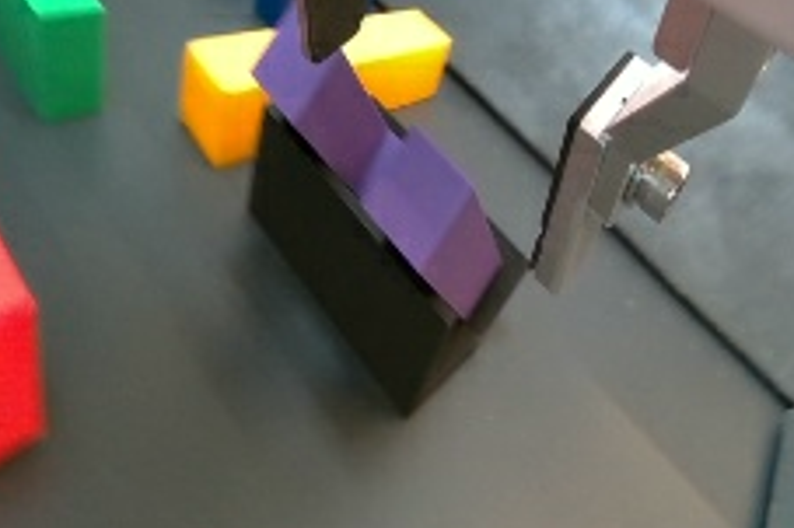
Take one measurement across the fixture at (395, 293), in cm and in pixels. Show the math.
Real size ≈ 12.1 cm
Edge pixels: (256, 222), (477, 336)
Apparent size = √((477 − 256)² + (336 − 222)²) = 249 px
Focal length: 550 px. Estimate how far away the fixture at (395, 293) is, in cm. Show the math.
Depth = focal length × real size / apparent size = 550 × 12.1 / 249 = 26.7 cm
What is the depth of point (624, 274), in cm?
38.3
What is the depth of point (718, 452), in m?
0.307
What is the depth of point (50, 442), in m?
0.186
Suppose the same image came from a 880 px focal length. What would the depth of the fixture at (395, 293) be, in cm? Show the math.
Depth = focal length × real size / apparent size = 880 × 12.1 / 249 = 42.8 cm
